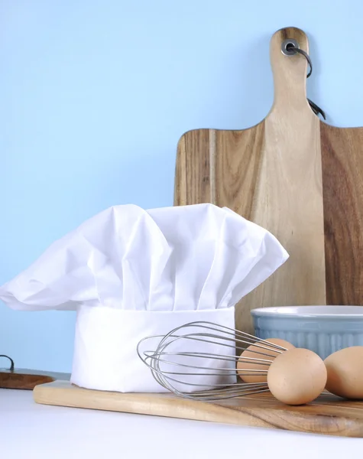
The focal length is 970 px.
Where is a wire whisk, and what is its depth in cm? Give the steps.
Position in the image: (209, 361)
Edges: (138, 355), (270, 364)
Size in the image = √((270 - 138)² + (364 - 355)²) = 132 px
True size ≈ 11.4 cm
Distance from the camera = focal length · true size / size in the image = 970 · 11.4 / 132 = 83.8 cm
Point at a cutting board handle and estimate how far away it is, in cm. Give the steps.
Position in the image: (289, 71)
Edges: (287, 27), (291, 109)
Size in the image = √((291 - 287)² + (109 - 27)²) = 82 px
True size ≈ 8.7 cm
Distance from the camera = focal length · true size / size in the image = 970 · 8.7 / 82 = 102.9 cm
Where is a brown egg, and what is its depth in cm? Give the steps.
Position in the image: (296, 376)
Edges: (269, 389), (324, 365)
Size in the image = √((324 - 269)² + (389 - 365)²) = 60 px
True size ≈ 4.8 cm
Distance from the camera = focal length · true size / size in the image = 970 · 4.8 / 60 = 77.6 cm
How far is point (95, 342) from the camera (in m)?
0.837
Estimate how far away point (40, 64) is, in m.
1.161
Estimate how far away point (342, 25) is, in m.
1.047
